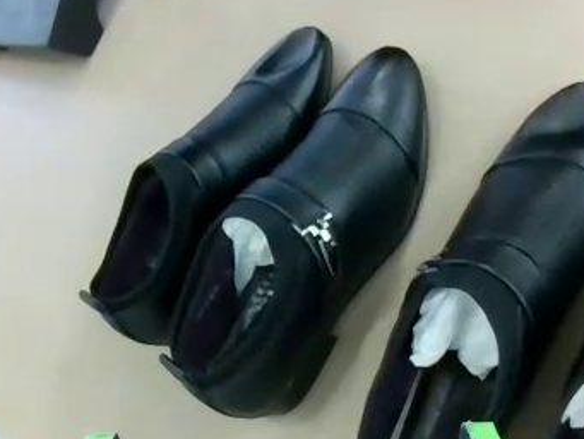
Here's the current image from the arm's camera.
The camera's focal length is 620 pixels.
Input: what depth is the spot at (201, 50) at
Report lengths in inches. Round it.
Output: Approx. 23 in.
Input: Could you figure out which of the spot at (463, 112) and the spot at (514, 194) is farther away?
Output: The spot at (463, 112).
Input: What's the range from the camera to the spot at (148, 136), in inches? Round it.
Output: Approx. 23 in.
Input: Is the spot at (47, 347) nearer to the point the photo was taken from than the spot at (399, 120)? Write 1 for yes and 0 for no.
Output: 0
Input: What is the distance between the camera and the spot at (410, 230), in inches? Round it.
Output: Approx. 16 in.
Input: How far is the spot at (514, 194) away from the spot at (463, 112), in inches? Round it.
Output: Approx. 4 in.
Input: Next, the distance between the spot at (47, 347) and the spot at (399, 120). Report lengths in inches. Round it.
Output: Approx. 15 in.
